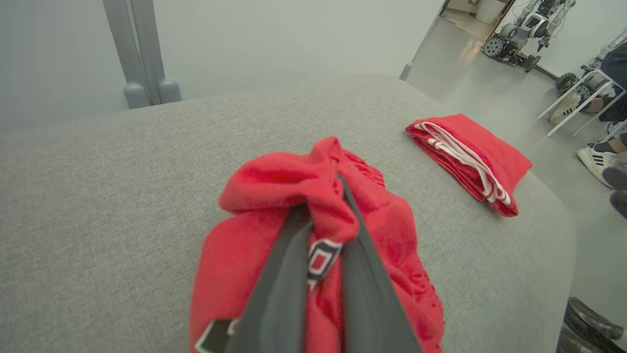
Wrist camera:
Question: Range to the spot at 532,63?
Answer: 263.7cm

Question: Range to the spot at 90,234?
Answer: 16.9cm

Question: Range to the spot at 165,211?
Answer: 19.6cm

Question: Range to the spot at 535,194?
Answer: 38.7cm

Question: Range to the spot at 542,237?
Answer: 32.1cm

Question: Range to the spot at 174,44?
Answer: 49.4cm

